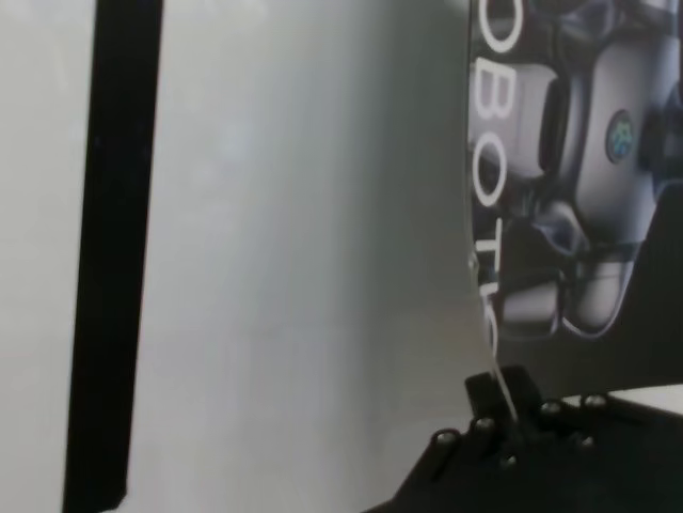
### What's the range from the camera to the tape strip @ (112, 255)?
[A] 13 inches [B] 6 inches
B

### In this picture, how far from the camera is the point at (425, 260)?
[A] 19 inches [B] 41 inches [C] 9 inches
C

### If I'm looking through this camera, how far away is the point at (113, 91)?
[A] 6 inches [B] 10 inches
A

### distance from the point at (251, 352) to the point at (45, 394)?
[A] 5 inches [B] 9 inches [C] 2 inches
C

### Quick check: how far is the point at (425, 260) from the point at (22, 118)?
[A] 6 inches [B] 11 inches [C] 20 inches
A

